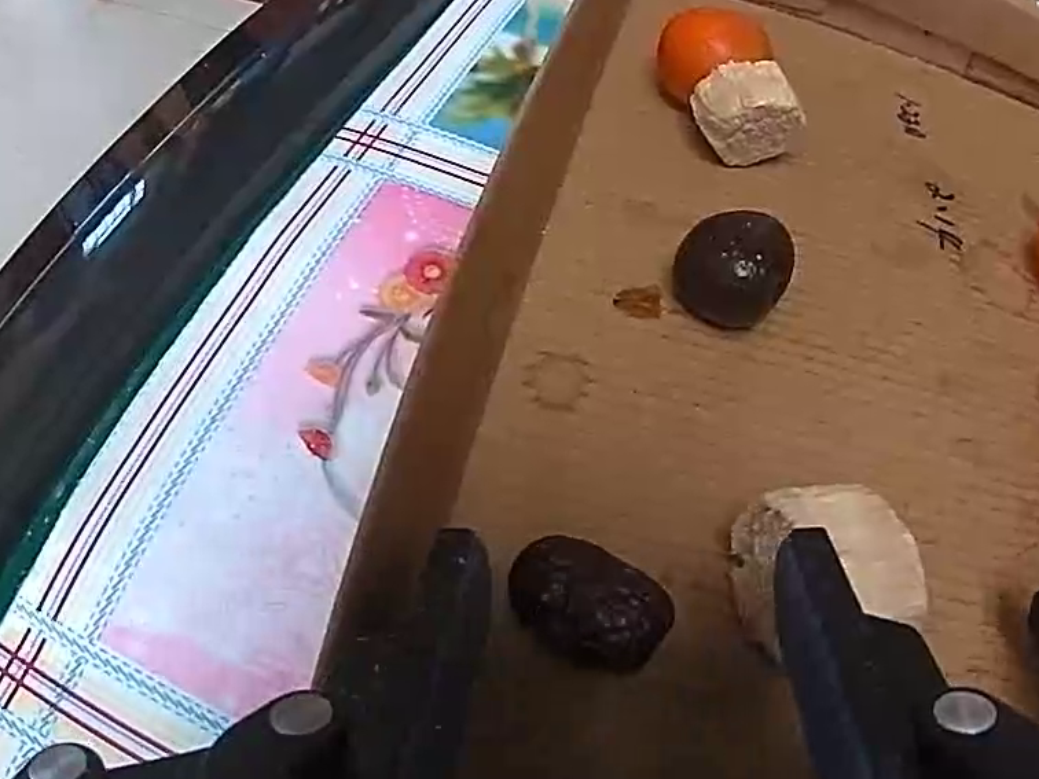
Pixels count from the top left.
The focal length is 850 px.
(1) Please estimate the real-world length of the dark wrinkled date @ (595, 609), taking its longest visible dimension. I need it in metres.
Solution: roughly 0.027 metres
